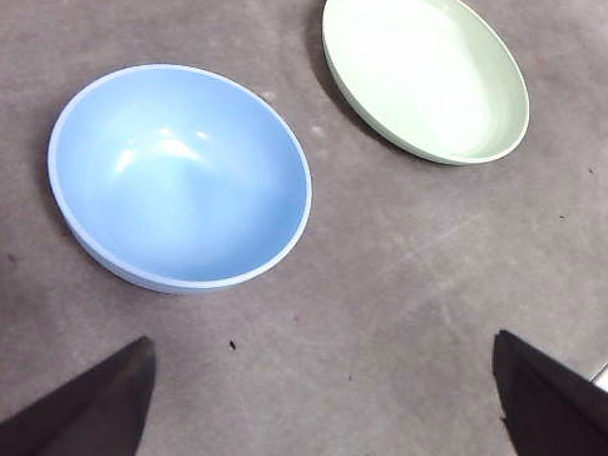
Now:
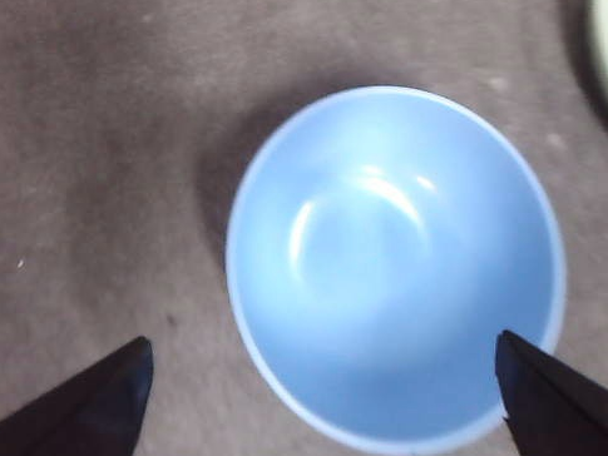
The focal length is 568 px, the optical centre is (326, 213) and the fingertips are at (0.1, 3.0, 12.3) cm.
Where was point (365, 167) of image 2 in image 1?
[159, 130]
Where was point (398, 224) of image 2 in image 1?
[190, 171]
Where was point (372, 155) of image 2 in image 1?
[161, 117]
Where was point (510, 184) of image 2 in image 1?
[269, 131]
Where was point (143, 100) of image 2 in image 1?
out of view
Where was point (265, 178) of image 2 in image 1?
[76, 123]
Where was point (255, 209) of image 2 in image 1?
[70, 152]
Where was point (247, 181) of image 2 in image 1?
[57, 126]
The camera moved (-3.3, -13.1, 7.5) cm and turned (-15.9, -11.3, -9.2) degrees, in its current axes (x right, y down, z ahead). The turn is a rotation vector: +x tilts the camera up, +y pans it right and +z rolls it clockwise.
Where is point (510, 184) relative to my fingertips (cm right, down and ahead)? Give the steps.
Match in image 1: (269, 131)
Lens distortion: small
Corrected for the turn = (269, 131) rotated by (15.9, 11.3, 9.2) degrees = (410, -41)
Disparity in y = -41 − 184 = -225 px
Pixels from centre = -41 − 213 = -254 px
Depth = (focal length × move down − pixels from centre × move ahead) / disparity = (568 × (-13.1) − (-254) × 7.5) / (-225) = (-7440.8 − (-1905)) / (-225) = -5535.8 / (-225) = 24.6 cm
Right of the camera = (x − centre x) × depth / focal length = (510 − 326) × 24.6 / 568 = 8.0 cm
Down from the camera = (y − centre y) × depth / focal length = (184 − 213) × 24.6 / 568 = -1.3 cm
From the fingertips = (right, down, depth) − fingertips = (8.0, -1.3, 24.6) − (0.1, 3.0, 12.3) = (7.9, -4.3, 12.3) cm
Would closing now pinch that exact spot? no
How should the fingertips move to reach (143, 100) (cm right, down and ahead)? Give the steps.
Match in image 1: out of view, so can't triangulate
Depth ≈ 25.5 cm
Right of the camera = (x − centre x) × depth / focal length = (143 − 326) × 25.5 / 568 = -8.2 cm
Down from the camera = (y − centre y) × depth / focal length = (100 − 213) × 25.5 / 568 = -5.1 cm
From the fingertips = (right, down, depth) − fingertips = (-8.2, -5.1, 25.5) − (0.1, 3.0, 12.3) = (-8.3, -8.1, 13.2) cm
Would closing now pinch that exact spot? no
